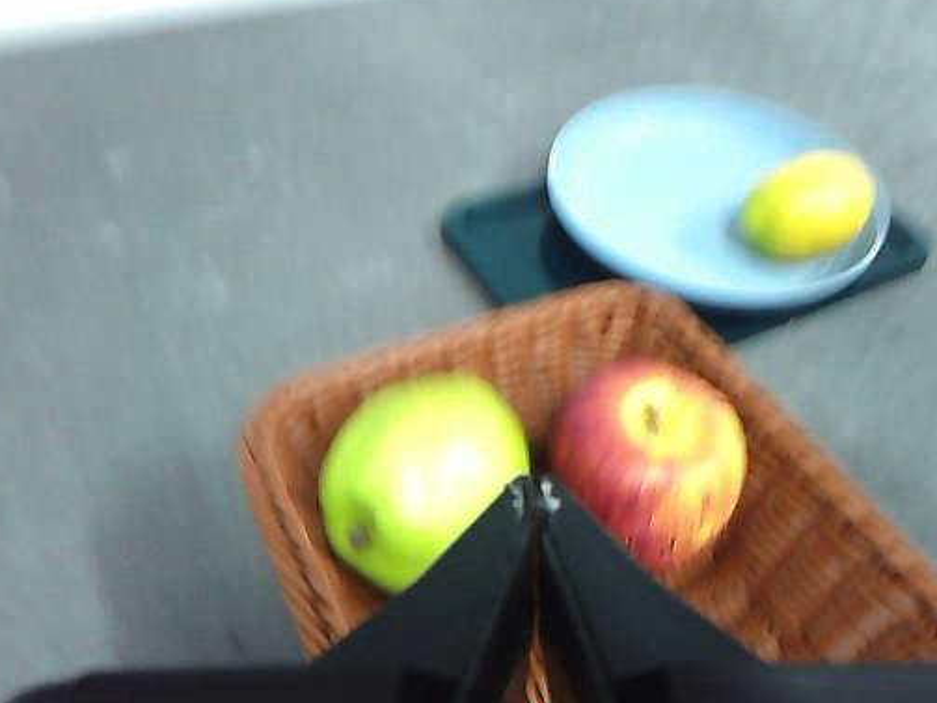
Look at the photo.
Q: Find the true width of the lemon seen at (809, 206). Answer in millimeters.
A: approx. 76 mm
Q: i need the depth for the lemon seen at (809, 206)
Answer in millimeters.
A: approx. 467 mm
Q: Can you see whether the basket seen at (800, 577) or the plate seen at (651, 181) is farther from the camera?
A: the plate
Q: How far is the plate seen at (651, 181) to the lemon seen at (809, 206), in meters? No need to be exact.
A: approx. 0.12 m
